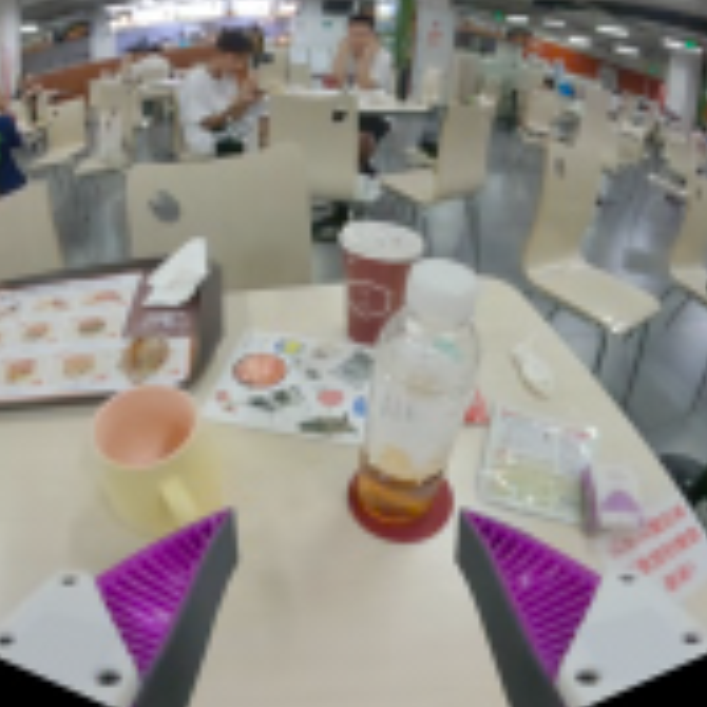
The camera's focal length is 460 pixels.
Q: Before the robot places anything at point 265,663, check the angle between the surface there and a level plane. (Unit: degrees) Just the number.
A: 0
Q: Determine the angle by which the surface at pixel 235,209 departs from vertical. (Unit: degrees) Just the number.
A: 15
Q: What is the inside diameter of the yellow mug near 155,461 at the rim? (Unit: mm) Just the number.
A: 79
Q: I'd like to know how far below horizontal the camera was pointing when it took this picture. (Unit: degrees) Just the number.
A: 39
